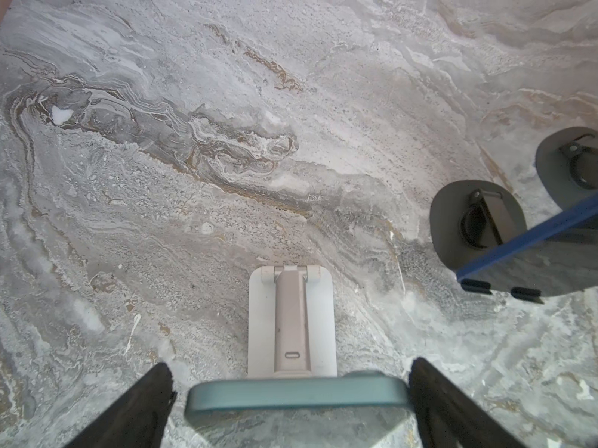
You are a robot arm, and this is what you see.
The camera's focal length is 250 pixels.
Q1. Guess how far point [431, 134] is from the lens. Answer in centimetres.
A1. 24 centimetres, roughly.

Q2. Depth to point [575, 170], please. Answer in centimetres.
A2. Its depth is about 24 centimetres.

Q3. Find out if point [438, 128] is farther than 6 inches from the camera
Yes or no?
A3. Yes

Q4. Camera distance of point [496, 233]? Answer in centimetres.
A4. It's 19 centimetres away.

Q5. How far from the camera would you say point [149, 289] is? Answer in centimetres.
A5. Around 20 centimetres.

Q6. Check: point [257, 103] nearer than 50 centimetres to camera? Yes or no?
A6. Yes

